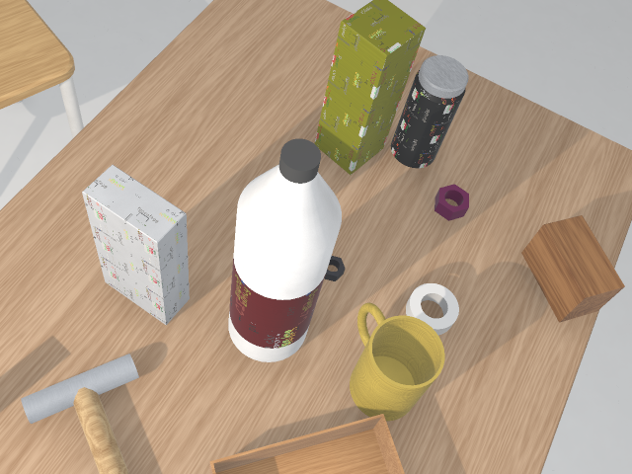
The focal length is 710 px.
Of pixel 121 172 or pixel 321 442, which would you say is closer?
pixel 121 172

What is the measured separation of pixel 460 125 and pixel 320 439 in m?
0.490

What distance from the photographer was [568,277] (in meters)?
0.803

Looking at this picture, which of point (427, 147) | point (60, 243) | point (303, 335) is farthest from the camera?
point (427, 147)

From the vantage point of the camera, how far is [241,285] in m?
0.647

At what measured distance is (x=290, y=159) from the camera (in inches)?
20.44

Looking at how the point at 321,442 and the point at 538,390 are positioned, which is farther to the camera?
the point at 538,390

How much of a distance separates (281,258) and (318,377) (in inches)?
9.42

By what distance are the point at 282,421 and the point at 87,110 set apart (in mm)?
1384

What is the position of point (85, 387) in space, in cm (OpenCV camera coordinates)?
(-22.8, 14.9, 69.8)

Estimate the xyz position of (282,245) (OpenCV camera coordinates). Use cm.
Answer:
(-2.6, 0.7, 56.1)

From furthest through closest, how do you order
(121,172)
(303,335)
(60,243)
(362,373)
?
(60,243) → (303,335) → (362,373) → (121,172)

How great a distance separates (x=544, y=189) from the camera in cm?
94.2

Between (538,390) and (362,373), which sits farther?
(538,390)

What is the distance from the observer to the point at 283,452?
27.92 inches

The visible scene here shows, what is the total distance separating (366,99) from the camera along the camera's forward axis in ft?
2.604

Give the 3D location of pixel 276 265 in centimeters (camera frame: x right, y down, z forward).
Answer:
(-3.3, 2.3, 57.9)

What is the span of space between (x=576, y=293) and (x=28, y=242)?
2.040ft

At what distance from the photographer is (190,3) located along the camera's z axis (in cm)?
213.6

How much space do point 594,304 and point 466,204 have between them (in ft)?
0.628

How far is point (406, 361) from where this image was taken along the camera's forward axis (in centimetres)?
77.1

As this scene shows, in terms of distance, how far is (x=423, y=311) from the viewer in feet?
2.626

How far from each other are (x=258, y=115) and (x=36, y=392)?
44.6 centimetres
